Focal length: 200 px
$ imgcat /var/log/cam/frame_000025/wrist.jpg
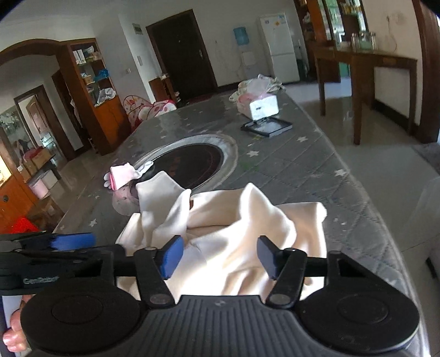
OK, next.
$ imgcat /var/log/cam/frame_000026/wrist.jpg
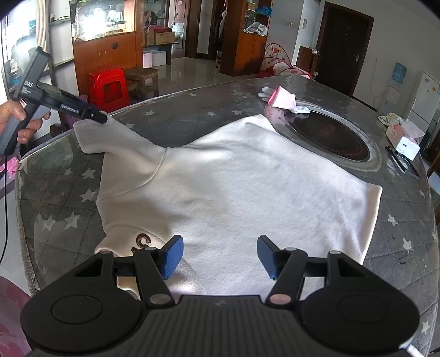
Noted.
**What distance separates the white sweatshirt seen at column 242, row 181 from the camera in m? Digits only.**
0.25

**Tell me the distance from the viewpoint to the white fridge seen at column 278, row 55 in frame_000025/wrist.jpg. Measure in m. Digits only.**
3.04

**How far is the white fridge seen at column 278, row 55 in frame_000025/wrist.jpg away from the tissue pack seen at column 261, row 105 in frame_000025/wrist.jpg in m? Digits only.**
3.51

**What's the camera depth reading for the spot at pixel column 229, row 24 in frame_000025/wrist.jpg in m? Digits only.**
3.08

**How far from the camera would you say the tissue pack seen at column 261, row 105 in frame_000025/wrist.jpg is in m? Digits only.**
0.52

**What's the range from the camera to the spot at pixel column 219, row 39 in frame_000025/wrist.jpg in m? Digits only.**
3.33

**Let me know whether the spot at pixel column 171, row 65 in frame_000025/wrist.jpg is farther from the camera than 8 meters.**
no

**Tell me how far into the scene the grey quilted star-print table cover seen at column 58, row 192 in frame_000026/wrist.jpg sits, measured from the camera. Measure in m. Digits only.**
0.21

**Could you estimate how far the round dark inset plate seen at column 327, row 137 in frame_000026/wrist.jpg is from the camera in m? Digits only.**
0.40

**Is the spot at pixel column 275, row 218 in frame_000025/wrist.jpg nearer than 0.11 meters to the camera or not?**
no

